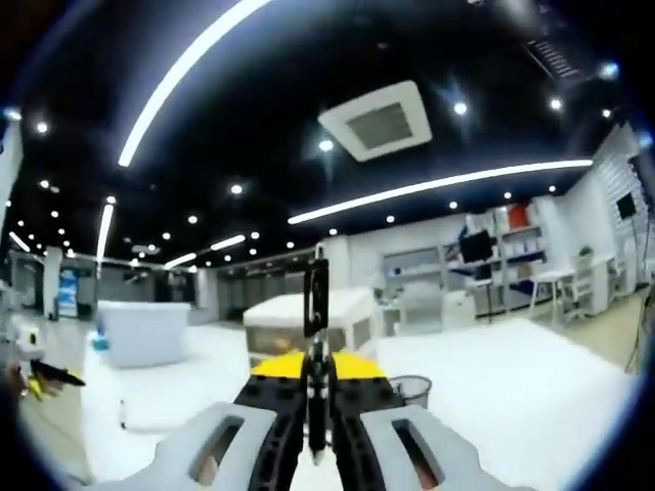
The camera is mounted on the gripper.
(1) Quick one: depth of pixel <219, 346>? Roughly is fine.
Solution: It's about 99 centimeters away.
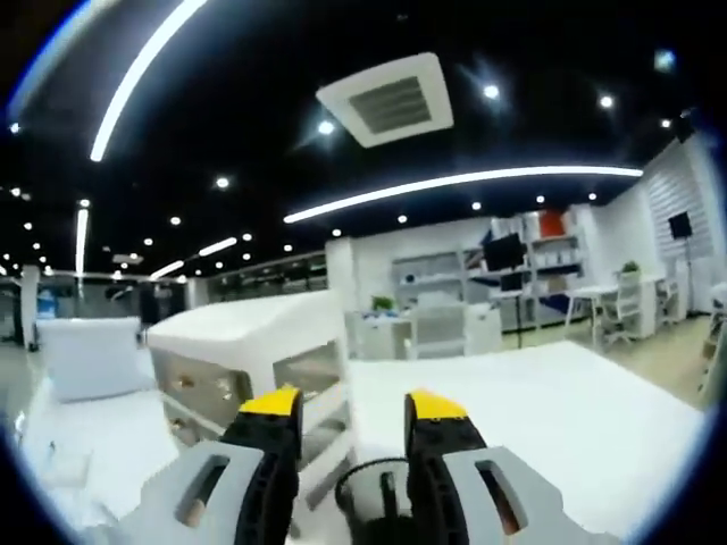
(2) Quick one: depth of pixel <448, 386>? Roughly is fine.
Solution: It's about 54 centimeters away.
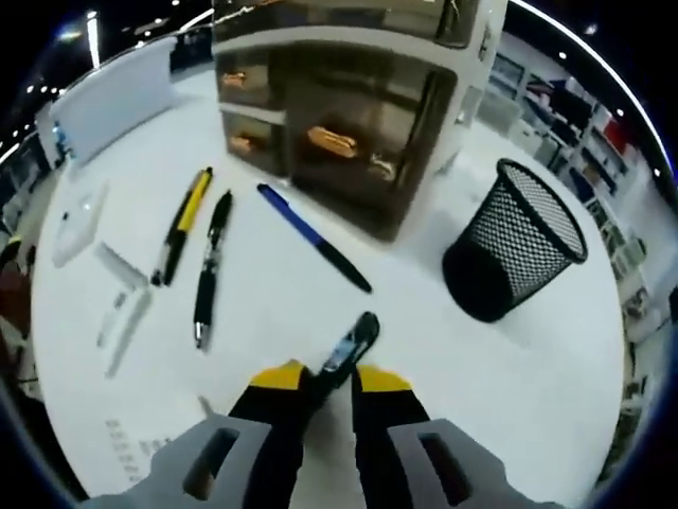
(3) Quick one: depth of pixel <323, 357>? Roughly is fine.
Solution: It's about 13 centimeters away.
